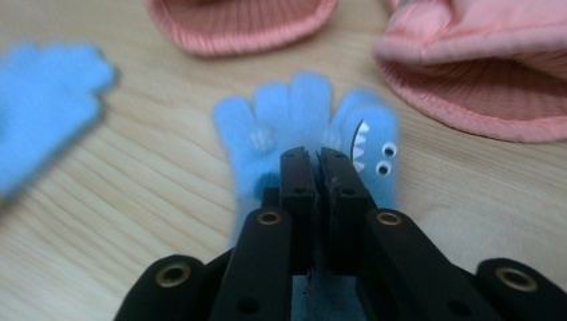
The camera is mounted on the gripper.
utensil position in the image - No utensil visible.
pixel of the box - Box not visible.
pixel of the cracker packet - Cracker packet not visible.
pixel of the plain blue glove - <47, 100>
